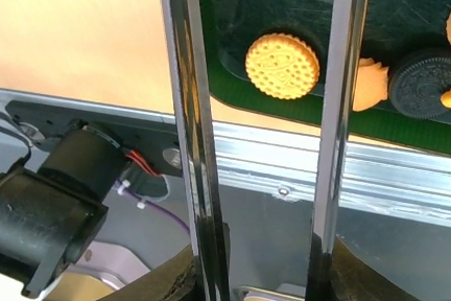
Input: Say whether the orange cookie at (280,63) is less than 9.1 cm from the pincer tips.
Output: nope
